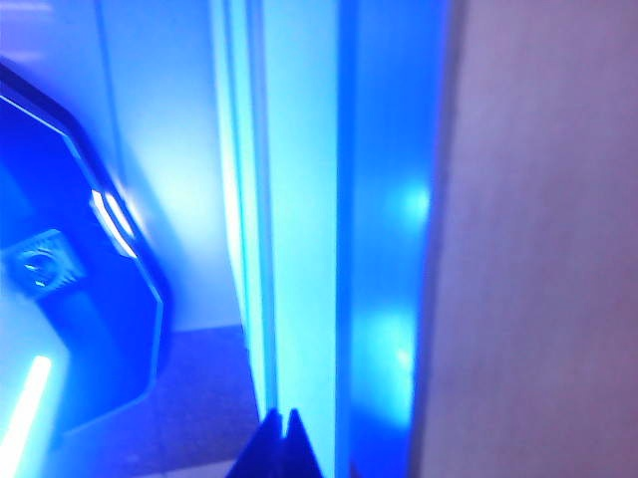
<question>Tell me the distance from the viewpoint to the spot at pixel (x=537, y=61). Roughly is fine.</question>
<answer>5 centimeters</answer>
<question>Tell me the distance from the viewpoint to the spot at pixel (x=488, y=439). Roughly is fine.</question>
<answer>6 centimeters</answer>
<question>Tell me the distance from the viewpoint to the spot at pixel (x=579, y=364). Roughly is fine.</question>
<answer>6 centimeters</answer>
